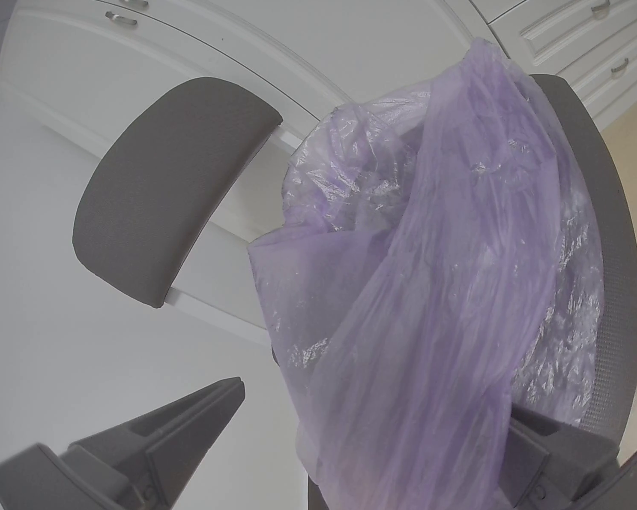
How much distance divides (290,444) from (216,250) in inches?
26.27

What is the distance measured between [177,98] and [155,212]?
208 millimetres

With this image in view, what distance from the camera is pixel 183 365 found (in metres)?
0.534

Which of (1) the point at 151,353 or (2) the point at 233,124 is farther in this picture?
(1) the point at 151,353

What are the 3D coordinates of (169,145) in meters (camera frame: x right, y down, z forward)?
(-0.226, -0.167, 0.289)

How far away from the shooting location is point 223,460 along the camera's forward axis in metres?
0.428

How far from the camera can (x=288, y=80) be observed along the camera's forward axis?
375 millimetres

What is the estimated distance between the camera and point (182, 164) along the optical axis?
294 mm

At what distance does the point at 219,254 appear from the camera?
0.730 meters

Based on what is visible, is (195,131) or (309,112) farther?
(309,112)

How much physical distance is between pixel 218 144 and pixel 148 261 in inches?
7.86

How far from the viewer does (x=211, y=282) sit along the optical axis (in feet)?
2.404

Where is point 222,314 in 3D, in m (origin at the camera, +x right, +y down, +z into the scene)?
(-0.148, 0.089, 0.323)

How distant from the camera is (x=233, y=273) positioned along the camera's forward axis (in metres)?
0.783

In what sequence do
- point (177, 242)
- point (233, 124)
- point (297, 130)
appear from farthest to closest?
point (297, 130), point (233, 124), point (177, 242)

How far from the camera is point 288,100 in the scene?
1.319 ft

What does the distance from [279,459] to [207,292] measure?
1.893 ft

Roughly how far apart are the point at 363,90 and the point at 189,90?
0.318 meters

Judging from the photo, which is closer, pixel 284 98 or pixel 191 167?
pixel 191 167

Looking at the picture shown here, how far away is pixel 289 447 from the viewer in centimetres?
54.5

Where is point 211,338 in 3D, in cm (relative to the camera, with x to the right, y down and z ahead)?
(-34.0, 25.5, 63.8)

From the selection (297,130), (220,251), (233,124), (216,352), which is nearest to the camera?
(233,124)

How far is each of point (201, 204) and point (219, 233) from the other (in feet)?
1.262
